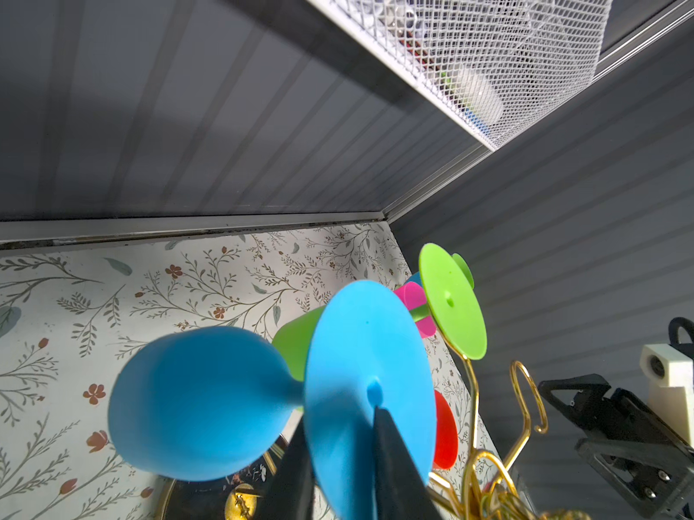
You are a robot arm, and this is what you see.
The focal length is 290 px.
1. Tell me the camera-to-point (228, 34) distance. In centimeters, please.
23.5 centimeters
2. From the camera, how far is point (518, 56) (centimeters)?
27.8 centimeters
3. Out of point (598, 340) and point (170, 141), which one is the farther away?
Point (598, 340)
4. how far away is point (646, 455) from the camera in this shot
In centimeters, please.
26.5 centimeters
